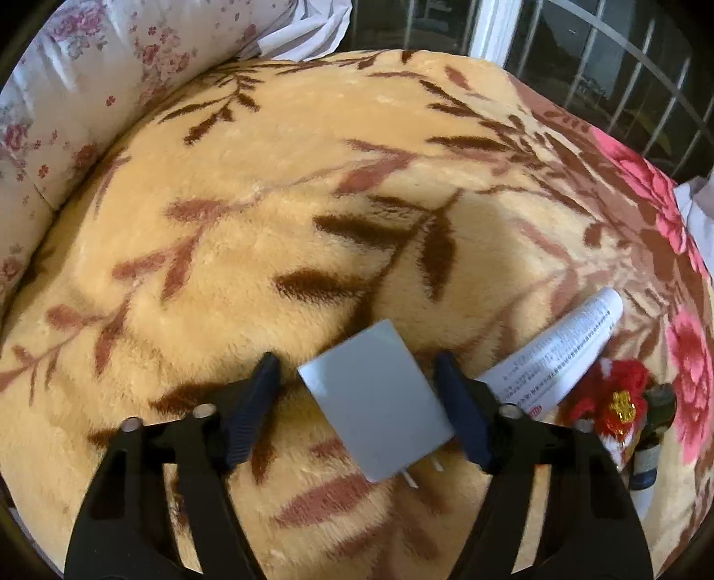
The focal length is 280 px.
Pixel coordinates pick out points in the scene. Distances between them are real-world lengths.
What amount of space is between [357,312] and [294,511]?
0.090 metres

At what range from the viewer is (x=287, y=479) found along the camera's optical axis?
0.284 ft

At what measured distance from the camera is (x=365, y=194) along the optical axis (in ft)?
0.483

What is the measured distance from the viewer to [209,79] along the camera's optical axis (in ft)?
0.788

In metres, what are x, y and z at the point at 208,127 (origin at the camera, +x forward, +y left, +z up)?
(0.184, 0.133, 0.143)

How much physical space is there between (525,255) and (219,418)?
164 millimetres

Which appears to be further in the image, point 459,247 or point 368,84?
point 368,84

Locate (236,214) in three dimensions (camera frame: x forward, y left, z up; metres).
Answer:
(0.135, 0.066, 0.041)

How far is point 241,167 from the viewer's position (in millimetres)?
156

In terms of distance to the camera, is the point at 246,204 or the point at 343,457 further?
the point at 246,204

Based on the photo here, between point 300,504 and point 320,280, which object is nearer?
point 300,504

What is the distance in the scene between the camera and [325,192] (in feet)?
0.481

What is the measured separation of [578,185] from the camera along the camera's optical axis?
0.189 m

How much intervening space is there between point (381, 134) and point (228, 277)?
0.153m

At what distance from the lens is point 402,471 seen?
0.306ft

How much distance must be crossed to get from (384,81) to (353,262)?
0.242 m

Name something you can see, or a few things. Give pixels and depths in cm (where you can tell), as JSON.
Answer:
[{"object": "small white plug-like block", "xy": [377, 404], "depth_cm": 8.7}, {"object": "white printed tube", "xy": [558, 357], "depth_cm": 9.8}, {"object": "yellow floral blanket", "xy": [267, 134], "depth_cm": 18.2}, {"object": "red ornament", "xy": [620, 393]}]

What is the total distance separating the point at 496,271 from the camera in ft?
0.426
